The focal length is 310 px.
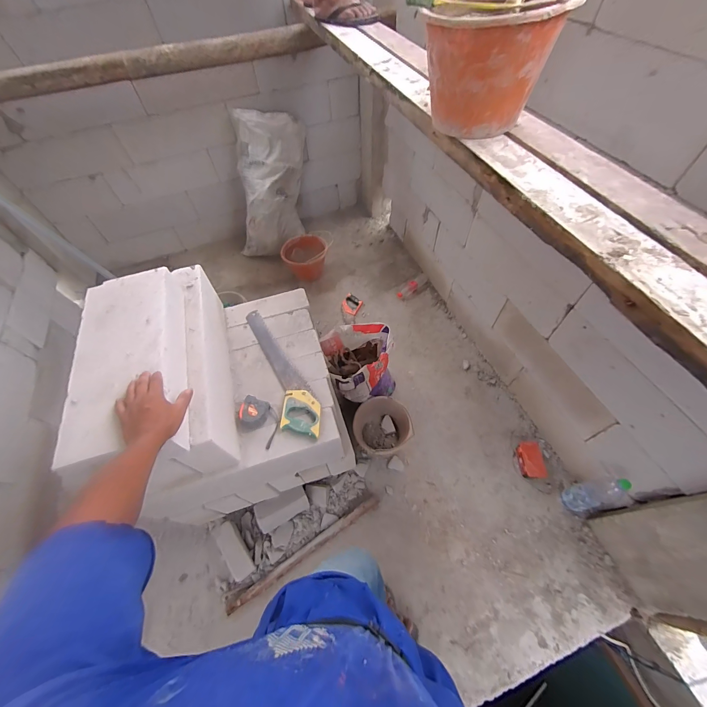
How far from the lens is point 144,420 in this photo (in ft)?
1.799

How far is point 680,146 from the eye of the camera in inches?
26.63

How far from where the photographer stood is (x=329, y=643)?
28.3cm

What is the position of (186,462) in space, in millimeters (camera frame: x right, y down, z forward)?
(-384, 251, 715)

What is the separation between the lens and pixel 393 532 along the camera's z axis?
123.2 cm

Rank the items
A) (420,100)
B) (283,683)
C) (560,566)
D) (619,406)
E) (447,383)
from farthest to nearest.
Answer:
(447,383) → (560,566) → (619,406) → (420,100) → (283,683)

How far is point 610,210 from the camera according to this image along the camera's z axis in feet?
1.707

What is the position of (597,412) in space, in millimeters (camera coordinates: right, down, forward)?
(867, 211, 1106)

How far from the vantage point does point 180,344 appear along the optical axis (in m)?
0.756

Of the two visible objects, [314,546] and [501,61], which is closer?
[501,61]

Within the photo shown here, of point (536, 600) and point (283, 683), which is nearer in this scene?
point (283, 683)

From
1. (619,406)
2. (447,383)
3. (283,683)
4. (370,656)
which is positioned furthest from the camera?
(447,383)

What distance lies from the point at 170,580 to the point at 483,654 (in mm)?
1151

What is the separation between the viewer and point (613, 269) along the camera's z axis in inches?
17.97

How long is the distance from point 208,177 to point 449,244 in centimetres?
155.4

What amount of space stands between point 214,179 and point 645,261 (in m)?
2.251

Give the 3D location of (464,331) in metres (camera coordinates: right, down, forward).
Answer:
(0.629, -0.123, 1.765)

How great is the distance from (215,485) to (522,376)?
4.329ft

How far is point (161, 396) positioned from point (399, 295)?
154.7cm

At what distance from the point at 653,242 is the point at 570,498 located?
112.2 cm

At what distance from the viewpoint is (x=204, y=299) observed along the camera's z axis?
93.4cm

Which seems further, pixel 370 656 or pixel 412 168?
pixel 412 168

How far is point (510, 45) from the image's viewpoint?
524 mm
